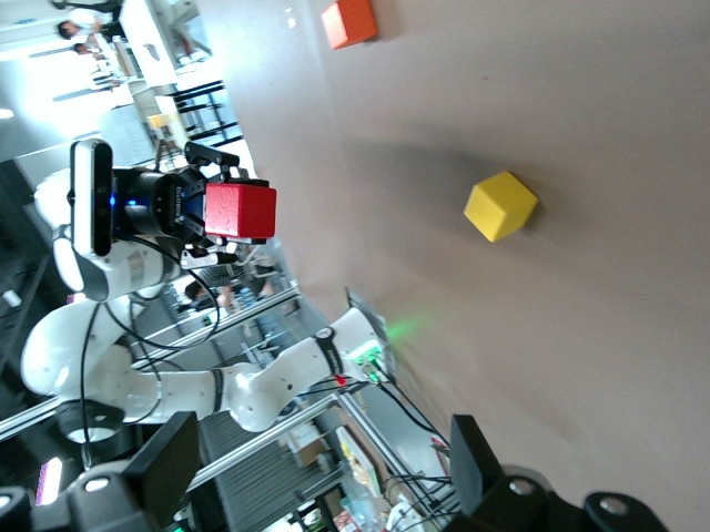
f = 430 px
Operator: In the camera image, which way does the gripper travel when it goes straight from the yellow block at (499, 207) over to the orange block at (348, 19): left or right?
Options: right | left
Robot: left
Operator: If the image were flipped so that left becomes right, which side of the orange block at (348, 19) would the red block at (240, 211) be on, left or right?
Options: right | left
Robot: right
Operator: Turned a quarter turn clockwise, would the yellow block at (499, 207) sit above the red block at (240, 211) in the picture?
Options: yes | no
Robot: no
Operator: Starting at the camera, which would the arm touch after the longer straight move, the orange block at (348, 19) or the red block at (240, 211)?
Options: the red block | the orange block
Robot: the orange block
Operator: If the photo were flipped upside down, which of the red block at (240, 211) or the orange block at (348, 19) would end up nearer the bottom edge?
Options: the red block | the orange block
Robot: the orange block
